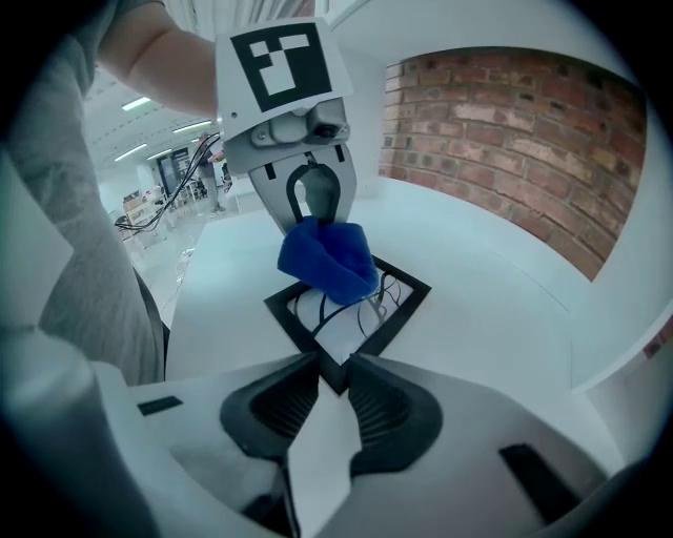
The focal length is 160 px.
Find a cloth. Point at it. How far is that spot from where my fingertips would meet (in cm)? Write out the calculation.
Where the fingertips would meet: at (327, 349), depth ≈ 10.7 cm
Cloth: at (327, 261), depth ≈ 11.7 cm
Forward = object depth - fingertip depth = 11.7 - 10.7 = 1.0 cm
Right of the fingertips ≈ 0.0 cm
Down from the fingertips ≈ -6.3 cm
Distance = √(forward² + right² + down²) = √(1.0² + 0.0² + (-6.3)²) = 6.4 cm
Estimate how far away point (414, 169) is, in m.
0.461
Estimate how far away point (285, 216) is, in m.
0.130
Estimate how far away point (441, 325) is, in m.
0.141
